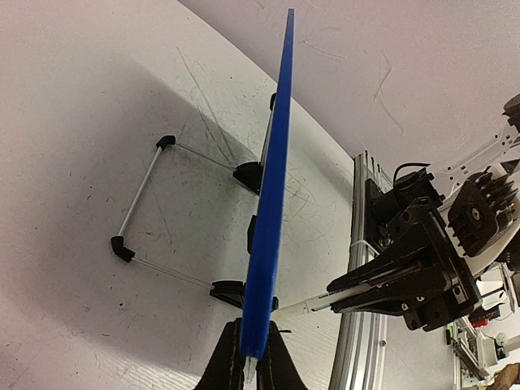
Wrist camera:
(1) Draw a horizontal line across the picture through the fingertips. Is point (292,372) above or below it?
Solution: below
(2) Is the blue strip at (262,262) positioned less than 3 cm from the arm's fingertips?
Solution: no
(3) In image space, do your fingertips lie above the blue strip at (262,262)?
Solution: no
